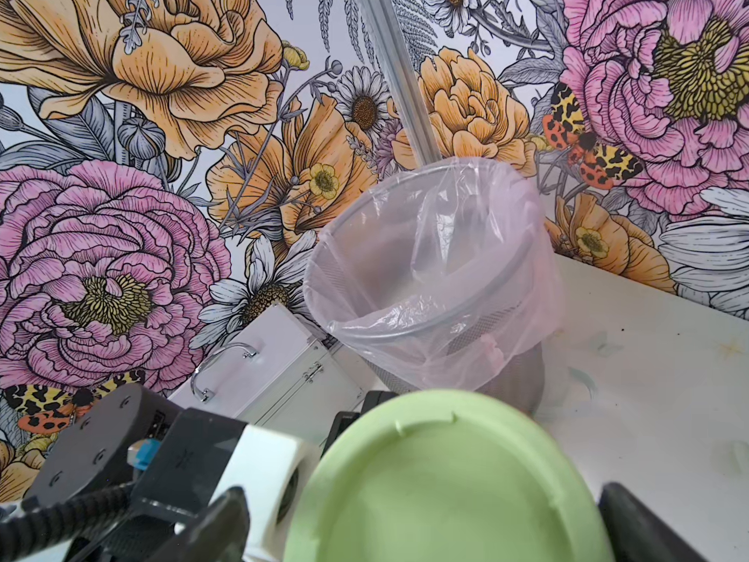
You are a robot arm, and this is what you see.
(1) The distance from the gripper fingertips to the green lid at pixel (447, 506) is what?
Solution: 0.009m
